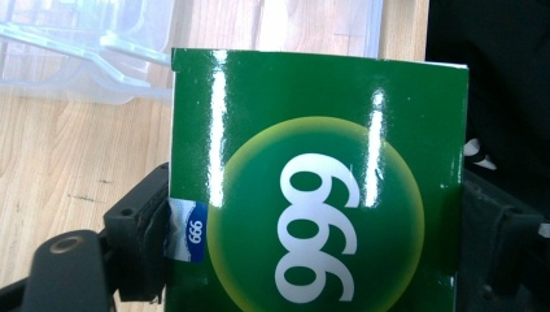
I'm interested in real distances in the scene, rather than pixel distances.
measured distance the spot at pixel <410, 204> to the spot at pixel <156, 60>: 0.29 m
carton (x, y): <318, 195>
